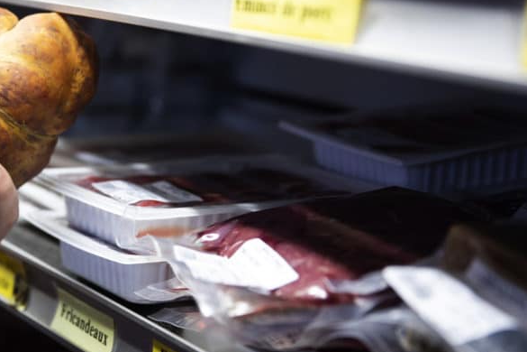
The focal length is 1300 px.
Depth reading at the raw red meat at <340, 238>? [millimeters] 851 mm
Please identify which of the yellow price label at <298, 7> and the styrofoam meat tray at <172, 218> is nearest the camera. The yellow price label
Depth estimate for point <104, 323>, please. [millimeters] 935 mm
